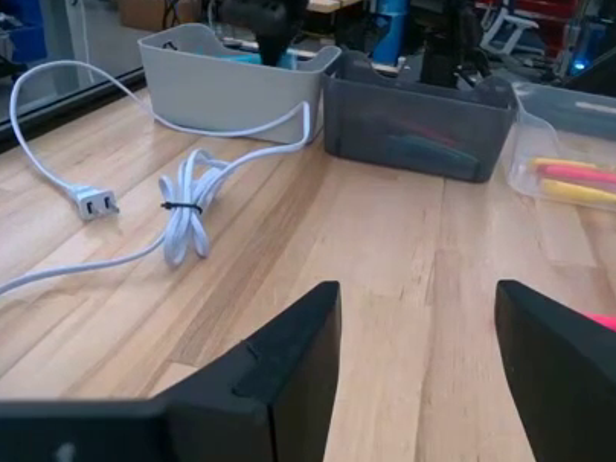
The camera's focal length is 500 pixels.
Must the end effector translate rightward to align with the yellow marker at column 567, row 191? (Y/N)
Y
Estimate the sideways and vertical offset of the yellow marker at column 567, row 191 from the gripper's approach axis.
It's 18.3 cm to the right and 8.8 cm down in the gripper's frame.
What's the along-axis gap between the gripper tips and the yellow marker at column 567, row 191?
Around 38.8 cm to go.
